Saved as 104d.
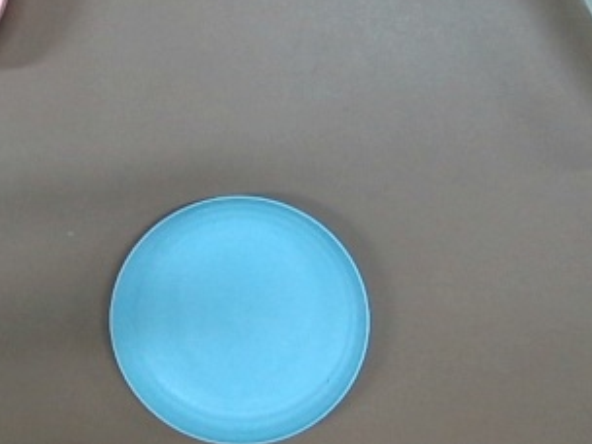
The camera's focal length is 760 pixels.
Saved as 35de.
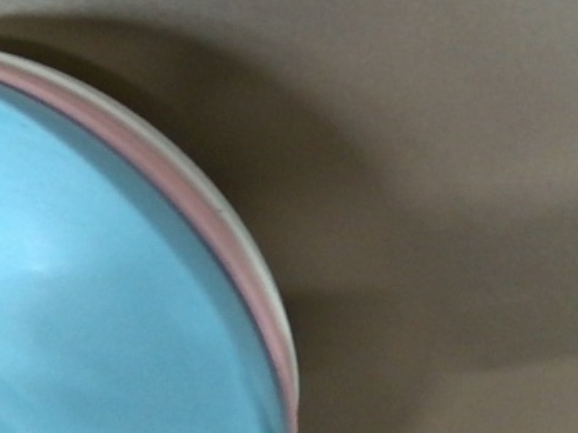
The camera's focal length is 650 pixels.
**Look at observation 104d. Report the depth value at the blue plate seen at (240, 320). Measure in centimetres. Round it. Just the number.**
60

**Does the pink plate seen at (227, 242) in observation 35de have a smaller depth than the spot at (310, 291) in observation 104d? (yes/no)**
Yes.

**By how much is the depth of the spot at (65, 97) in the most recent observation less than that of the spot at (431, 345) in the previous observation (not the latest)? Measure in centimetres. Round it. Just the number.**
46

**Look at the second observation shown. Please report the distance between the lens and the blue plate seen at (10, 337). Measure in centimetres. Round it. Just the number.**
23

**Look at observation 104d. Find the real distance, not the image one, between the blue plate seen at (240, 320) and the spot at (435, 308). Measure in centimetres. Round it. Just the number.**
15

